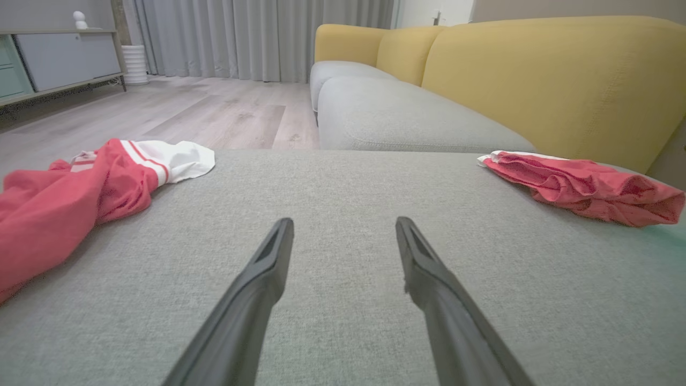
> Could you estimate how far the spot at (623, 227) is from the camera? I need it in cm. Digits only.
28.5
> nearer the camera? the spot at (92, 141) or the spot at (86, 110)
spot at (92, 141)
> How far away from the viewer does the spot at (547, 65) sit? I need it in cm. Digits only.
74.0
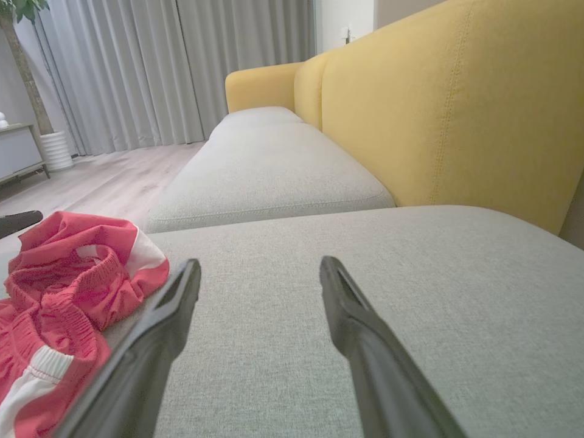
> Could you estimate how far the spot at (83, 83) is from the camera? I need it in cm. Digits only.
325.6
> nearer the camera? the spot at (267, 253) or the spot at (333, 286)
spot at (333, 286)
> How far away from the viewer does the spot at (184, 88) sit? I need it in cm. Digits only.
342.1
